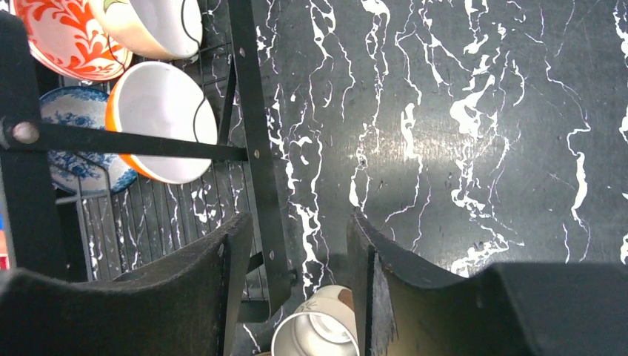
**Question:** how far ahead of the gripper tips is the white bowl @ (x=158, y=100) along its axis
[m]
**Answer:** That'd be 0.185 metres.

**Question:** The dish rack @ (x=97, y=241): how far in front of the fingers, along the direction the hand points? [m]
**Answer:** Approximately 0.139 metres.

**Question:** Horizontal alignment with the white bowl @ (x=158, y=100) requires moving which way, left or right?
**Answer:** Should be left.

**Question:** Does reaching the dish rack @ (x=97, y=241) mean moving the hand left or right?
**Answer:** Left for the dish rack @ (x=97, y=241).

